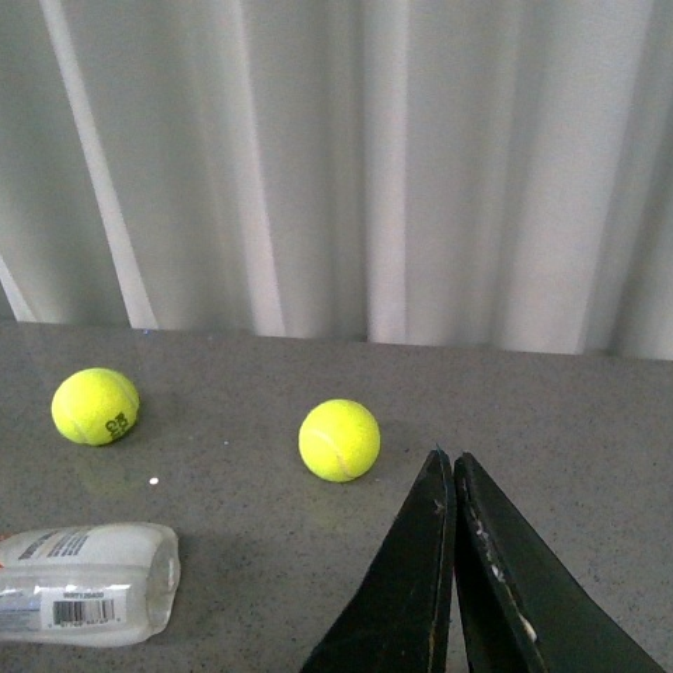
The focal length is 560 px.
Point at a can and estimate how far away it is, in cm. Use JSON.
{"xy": [62, 582], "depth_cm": 31.6}
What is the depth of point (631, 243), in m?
0.615
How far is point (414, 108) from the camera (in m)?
0.509
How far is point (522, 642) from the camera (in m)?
0.060
